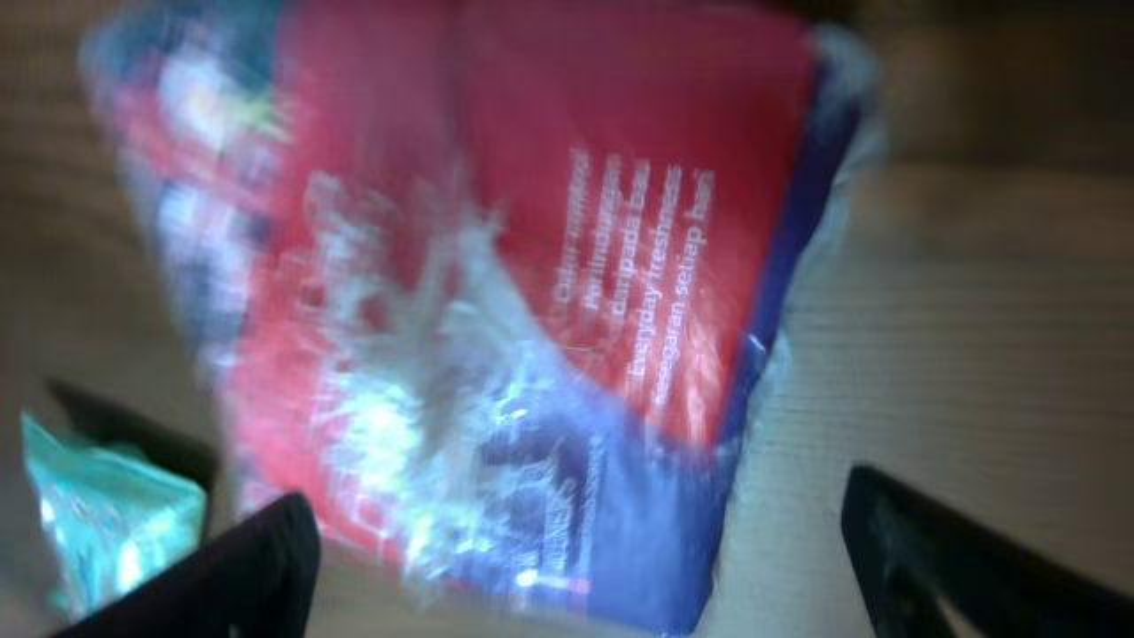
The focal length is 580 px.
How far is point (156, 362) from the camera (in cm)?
21.9
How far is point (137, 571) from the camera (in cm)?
24.0
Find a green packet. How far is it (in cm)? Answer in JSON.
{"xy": [119, 507], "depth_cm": 23.3}
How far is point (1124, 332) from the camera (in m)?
0.117
